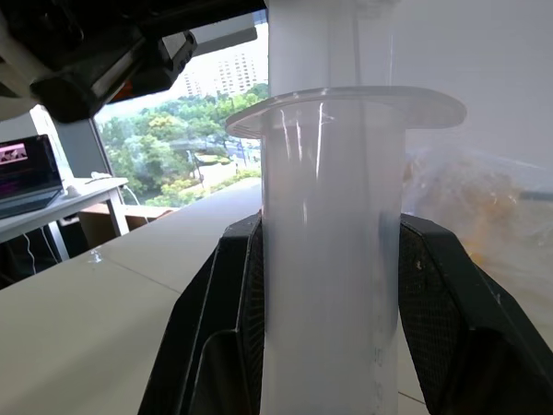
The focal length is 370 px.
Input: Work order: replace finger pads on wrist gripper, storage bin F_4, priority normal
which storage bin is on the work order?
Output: F_4
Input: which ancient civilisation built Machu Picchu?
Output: the Inca
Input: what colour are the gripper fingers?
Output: The gripper fingers are black.
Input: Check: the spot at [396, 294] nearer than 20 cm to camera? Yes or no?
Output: yes
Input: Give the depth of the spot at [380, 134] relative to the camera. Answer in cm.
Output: That's 8.2 cm.
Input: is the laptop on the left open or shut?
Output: The laptop is open.
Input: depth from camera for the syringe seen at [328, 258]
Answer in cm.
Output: That's 8.0 cm.
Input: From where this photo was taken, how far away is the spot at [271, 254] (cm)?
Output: 8.6 cm.
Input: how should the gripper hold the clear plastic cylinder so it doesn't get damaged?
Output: gently, without squeezing hard
